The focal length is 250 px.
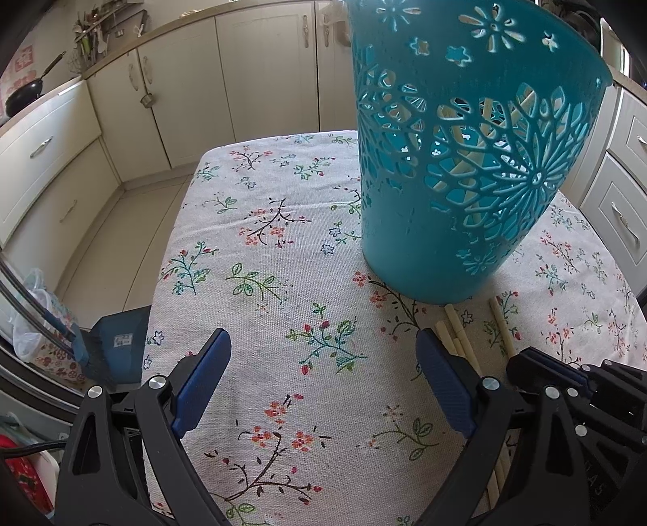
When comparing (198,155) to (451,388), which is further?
(198,155)

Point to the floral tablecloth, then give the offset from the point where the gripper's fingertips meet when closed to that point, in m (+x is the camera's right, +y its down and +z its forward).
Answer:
(283, 243), offset (-0.027, -0.048, 0.043)

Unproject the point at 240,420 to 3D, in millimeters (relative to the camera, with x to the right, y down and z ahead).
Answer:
(-40, 78, 100)

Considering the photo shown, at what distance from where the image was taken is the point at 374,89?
76 millimetres

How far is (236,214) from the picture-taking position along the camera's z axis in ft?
0.64

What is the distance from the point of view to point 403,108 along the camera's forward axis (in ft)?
0.23

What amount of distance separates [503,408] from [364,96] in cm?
12.5

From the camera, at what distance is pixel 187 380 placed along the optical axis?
7.0 centimetres

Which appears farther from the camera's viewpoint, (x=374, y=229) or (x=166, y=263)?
(x=166, y=263)

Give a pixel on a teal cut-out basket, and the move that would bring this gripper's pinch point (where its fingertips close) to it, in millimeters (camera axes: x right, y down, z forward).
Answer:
(465, 162), offset (48, -68, -62)

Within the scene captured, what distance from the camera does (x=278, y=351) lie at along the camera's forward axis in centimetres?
12.5

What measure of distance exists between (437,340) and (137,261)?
96.2 cm

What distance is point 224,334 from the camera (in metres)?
0.10

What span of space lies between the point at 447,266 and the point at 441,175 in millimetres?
51

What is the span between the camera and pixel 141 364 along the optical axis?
1.577ft

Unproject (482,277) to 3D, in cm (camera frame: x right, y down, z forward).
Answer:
(9.1, 0.8, 12.0)

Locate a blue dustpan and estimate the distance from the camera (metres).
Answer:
[117, 340], 0.514 metres

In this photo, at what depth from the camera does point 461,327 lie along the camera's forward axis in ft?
0.42

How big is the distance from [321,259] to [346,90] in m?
0.93

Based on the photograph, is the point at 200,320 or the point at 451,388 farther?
the point at 200,320
